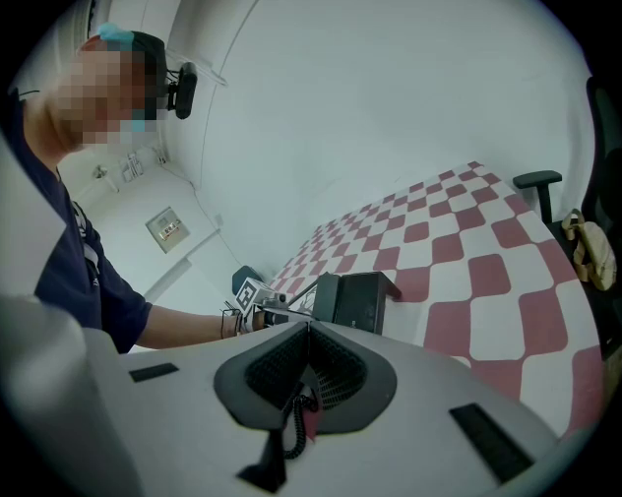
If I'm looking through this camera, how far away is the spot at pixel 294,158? 832 mm
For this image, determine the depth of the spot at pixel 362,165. 667 mm
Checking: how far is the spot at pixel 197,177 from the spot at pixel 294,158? 1740 mm
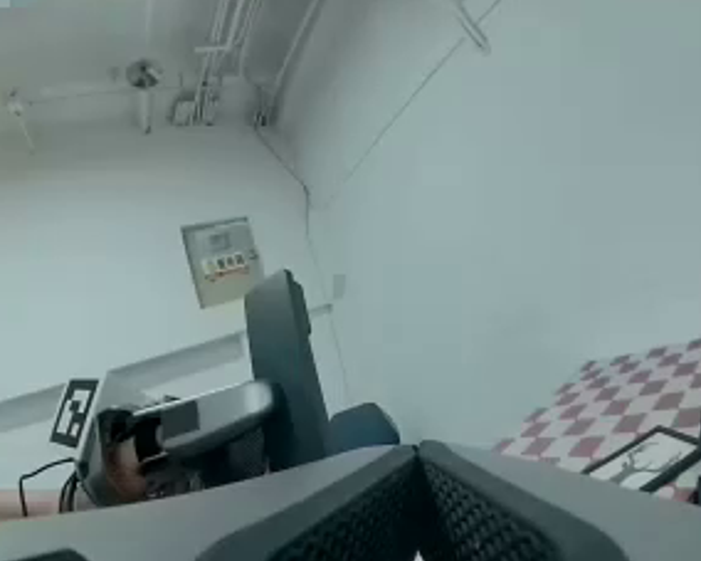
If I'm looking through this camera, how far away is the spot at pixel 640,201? 904 mm
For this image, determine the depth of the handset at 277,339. 258 mm
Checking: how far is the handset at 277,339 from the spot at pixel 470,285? 1489 mm
